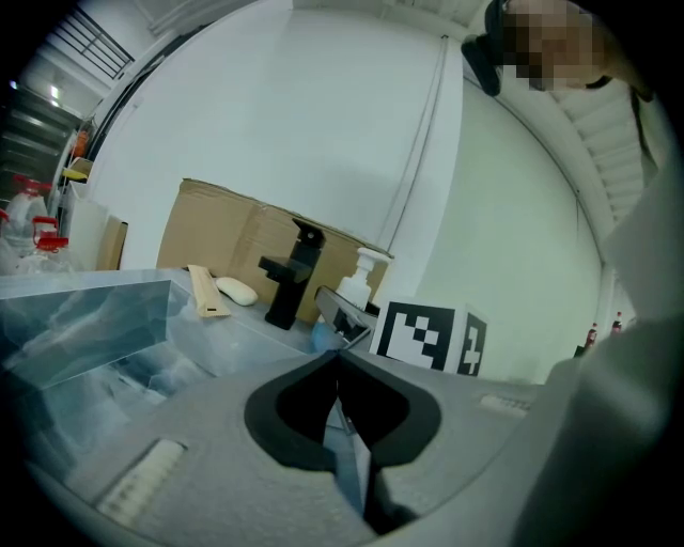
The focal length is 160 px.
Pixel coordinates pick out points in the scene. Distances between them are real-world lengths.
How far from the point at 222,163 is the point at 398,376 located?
58.2 cm

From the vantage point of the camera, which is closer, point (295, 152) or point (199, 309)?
point (199, 309)

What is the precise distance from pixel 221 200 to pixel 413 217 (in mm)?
459

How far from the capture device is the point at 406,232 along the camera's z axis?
0.344 meters

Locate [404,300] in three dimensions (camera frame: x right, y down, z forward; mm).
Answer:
(50, 22, 119)

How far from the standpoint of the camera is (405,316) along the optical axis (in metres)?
0.114

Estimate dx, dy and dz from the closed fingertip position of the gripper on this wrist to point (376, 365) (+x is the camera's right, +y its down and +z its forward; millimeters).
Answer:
(12, -1, -29)

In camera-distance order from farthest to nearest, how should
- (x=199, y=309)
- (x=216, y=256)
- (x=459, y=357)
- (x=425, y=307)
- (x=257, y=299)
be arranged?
(x=216, y=256) > (x=257, y=299) > (x=199, y=309) > (x=425, y=307) > (x=459, y=357)

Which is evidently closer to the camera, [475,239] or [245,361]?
[245,361]

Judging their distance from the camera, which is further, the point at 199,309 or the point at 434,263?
the point at 434,263

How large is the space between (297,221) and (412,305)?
0.543 ft

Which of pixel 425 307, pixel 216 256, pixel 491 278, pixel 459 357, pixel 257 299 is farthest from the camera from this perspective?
pixel 491 278

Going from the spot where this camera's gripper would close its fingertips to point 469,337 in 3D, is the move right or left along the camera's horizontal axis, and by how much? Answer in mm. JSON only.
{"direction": "right", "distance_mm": 81}

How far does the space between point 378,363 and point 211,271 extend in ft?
1.356

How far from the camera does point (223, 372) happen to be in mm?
215

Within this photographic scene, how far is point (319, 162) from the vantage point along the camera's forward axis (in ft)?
1.167

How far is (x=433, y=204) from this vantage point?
0.340 meters

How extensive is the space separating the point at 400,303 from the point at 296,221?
0.159 metres

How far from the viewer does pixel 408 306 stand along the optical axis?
0.115 m

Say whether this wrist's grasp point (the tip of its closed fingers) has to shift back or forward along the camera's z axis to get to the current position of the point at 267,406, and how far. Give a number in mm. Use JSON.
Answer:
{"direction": "back", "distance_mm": 64}

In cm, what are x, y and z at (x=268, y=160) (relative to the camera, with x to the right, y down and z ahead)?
(-18.7, -29.1, 35.2)

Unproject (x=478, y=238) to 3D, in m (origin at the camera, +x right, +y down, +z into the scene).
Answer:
(0.568, -0.138, 0.541)

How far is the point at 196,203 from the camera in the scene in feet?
1.050

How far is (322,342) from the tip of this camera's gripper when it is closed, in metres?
0.104

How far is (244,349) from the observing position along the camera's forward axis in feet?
0.699

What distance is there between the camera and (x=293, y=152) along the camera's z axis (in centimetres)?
35.3

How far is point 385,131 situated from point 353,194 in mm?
227
